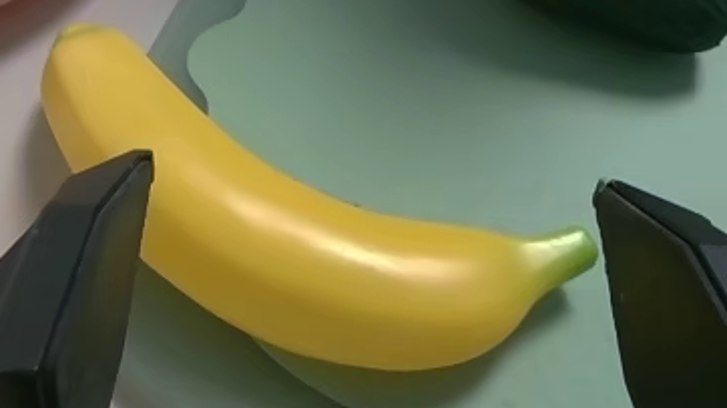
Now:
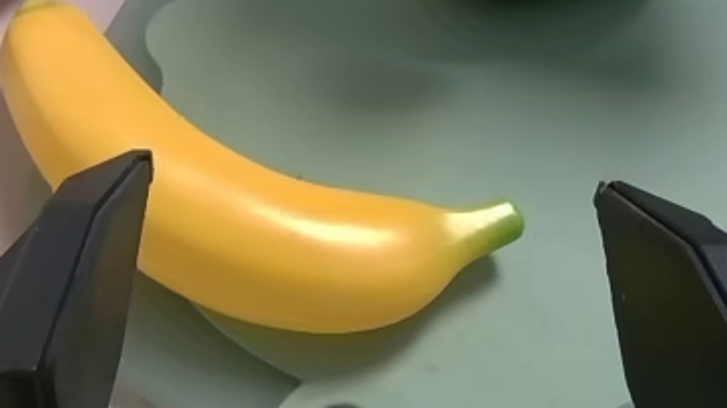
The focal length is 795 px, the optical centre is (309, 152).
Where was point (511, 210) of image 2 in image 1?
[583, 238]
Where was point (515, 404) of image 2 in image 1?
out of view
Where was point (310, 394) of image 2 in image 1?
out of view
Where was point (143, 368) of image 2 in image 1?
out of view
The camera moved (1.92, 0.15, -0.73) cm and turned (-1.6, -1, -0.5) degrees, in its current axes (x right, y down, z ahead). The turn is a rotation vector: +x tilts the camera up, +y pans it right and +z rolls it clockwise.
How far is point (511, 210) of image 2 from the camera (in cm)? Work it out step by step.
In image 1: (583, 238)
Lens distortion: small
Without the rotation = (583, 238) rotated by (1.6, 1, 0.5) degrees = (597, 219)
Disparity in x = 597 - 511 = 86 px
Pixels from centre = 597 - 309 = 288 px
Depth = (focal length * move right - pixels from centre * move ahead) / disparity = (795 * 1.92 - 288 * (-0.73)) / 86 = (1526.4 - (-210.24)) / 86 = 1736.64 / 86 = 20.2 cm
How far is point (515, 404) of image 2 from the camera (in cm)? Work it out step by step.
In image 1: out of view, so can't triangulate
Depth ~ 18.4 cm
